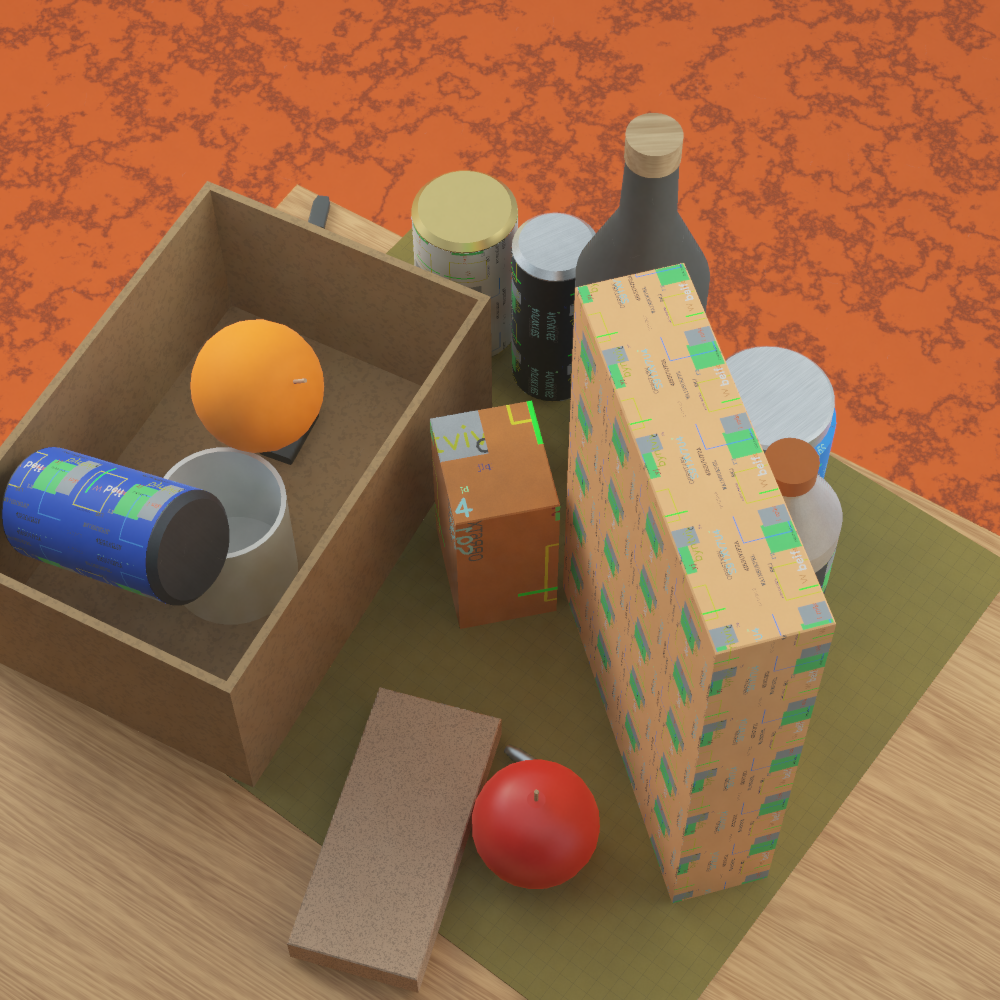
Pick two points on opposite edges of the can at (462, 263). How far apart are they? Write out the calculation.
Real size: about 6.0 cm
Opposite edges: (415, 263), (511, 263)
Size in pixels = 511 - 415 = 96 px
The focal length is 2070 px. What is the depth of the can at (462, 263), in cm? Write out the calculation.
Distance from the camera = focal length * real size / size in pixels = 2070 * 6.0 / 96 = 129.4 cm
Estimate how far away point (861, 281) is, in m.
2.58
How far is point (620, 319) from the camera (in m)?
1.02
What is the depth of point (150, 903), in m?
1.17
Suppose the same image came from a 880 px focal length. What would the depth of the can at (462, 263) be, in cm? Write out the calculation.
Distance from the camera = focal length * real size / size in pixels = 880 * 6.0 / 96 = 55.0 cm
